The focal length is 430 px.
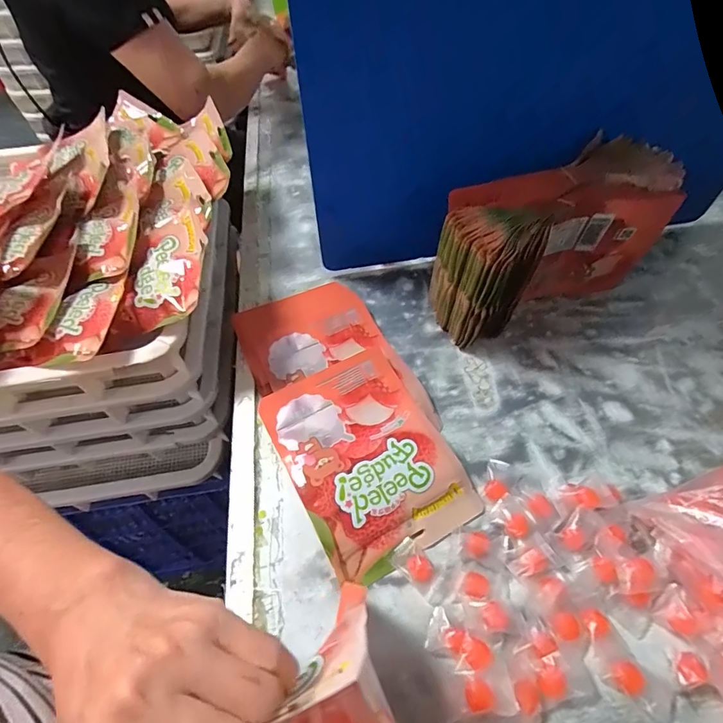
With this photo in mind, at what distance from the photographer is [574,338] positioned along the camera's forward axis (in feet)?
1.830

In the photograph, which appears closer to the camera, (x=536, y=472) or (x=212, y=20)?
(x=536, y=472)

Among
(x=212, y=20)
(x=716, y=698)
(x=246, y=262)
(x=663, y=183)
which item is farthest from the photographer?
(x=212, y=20)

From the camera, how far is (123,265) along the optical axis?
19.87 inches

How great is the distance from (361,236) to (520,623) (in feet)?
1.604

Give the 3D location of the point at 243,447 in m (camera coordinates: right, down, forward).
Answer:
(-0.132, 0.097, 0.485)

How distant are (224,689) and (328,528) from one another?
24.2cm

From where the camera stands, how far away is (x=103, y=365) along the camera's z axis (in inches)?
17.43

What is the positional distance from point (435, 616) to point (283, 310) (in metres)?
0.402

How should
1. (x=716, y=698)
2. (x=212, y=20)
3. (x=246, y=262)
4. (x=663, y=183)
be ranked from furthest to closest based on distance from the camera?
(x=212, y=20) → (x=246, y=262) → (x=663, y=183) → (x=716, y=698)

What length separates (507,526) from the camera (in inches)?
16.18

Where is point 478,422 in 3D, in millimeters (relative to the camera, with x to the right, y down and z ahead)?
(133, 69, 491)

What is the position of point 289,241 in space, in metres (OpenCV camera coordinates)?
(-0.117, -0.195, 0.703)

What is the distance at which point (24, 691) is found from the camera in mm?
205

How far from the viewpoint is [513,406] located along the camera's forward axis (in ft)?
1.649

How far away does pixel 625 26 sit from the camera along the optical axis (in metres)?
0.506

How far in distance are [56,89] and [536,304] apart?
0.922 meters

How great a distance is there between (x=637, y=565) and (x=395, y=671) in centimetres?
22.4

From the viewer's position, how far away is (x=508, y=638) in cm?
35.4

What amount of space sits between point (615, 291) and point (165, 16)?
0.792 m

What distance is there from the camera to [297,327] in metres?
0.570

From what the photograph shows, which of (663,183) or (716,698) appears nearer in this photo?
(716,698)

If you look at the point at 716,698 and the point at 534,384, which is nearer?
the point at 716,698
